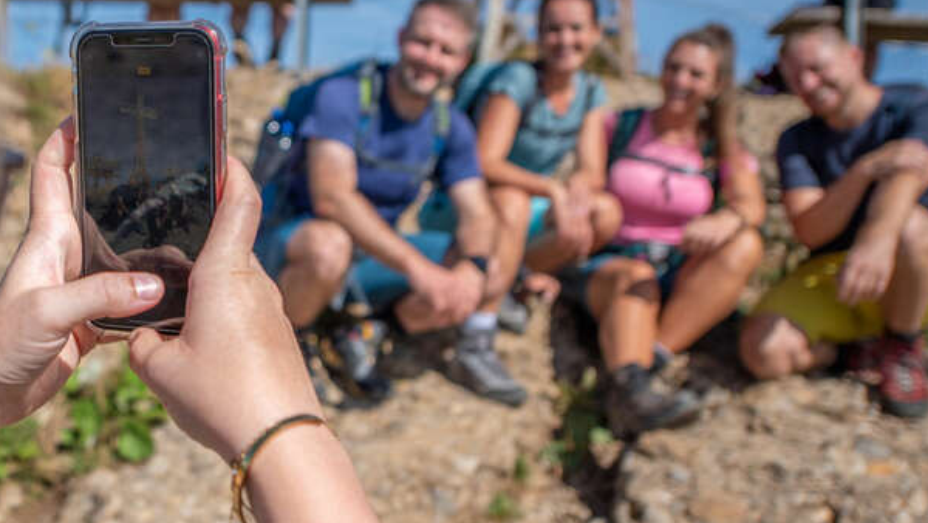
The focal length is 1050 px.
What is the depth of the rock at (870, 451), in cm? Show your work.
Opposite edges: (853, 448), (892, 452)
True size ≈ 15.6 cm
Apparent size = √((892 − 853)² + (452 − 448)²) = 39 px
Depth = focal length × true size ÷ apparent size = 1050 × 15.6 ÷ 39 = 420.0 cm
